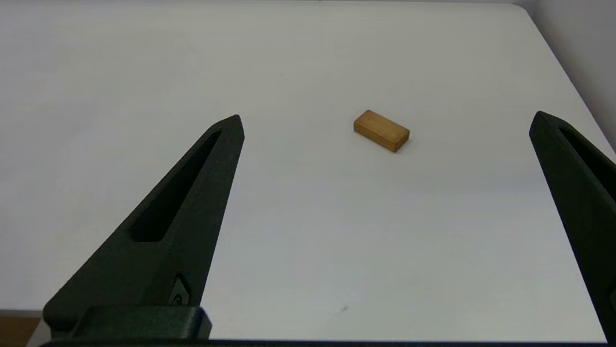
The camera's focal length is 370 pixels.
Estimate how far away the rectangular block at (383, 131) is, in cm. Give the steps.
Actual size ≈ 6.4 cm
Endpoints: (357, 118), (404, 143)
Size in the image = √((404 − 357)² + (143 − 118)²) = 53 px
Distance from the camera = focal length × actual size / size in the image = 370 × 6.4 / 53 = 44.7 cm
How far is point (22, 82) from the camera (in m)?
0.53
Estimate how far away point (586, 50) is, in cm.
54.1
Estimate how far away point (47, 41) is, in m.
0.61
